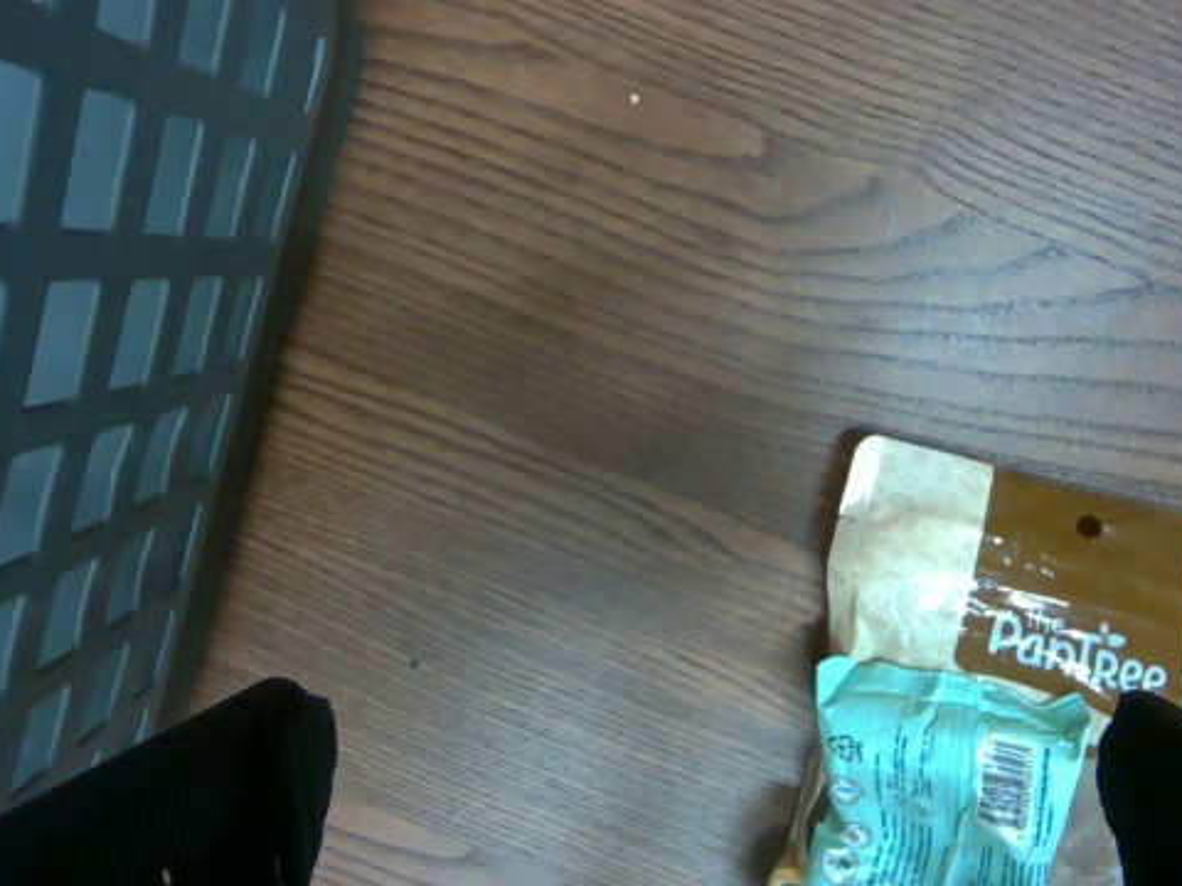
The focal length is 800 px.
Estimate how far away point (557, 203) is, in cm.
26.4
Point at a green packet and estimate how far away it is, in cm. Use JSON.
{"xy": [951, 759], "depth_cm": 23.5}
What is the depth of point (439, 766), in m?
0.302
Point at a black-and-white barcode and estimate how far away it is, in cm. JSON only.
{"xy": [1005, 759], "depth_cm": 23.2}
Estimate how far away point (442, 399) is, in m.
0.277
